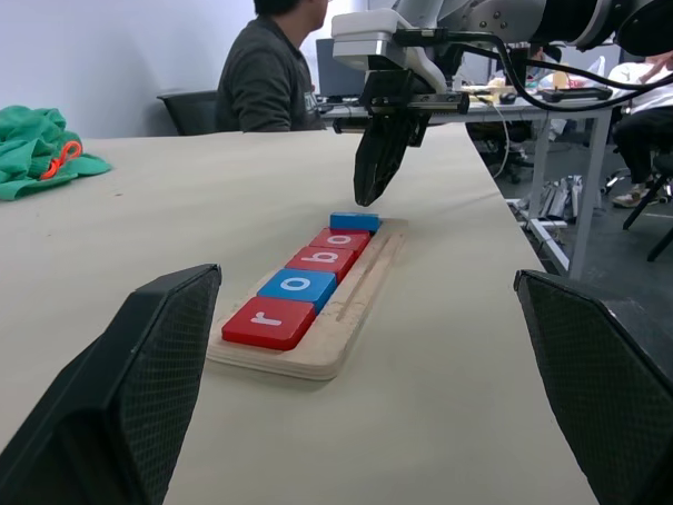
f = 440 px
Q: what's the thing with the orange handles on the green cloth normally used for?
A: cutting things, it looks like scissors
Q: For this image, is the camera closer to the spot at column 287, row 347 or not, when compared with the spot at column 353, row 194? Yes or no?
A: Yes
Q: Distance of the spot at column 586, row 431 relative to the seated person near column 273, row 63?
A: ~98.6 cm
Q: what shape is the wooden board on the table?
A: a long rectangle with rounded corners
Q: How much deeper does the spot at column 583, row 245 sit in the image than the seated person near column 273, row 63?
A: ~51.1 cm
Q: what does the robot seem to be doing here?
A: it seems to be lining up lettered tiles in a row on a wooden holder.
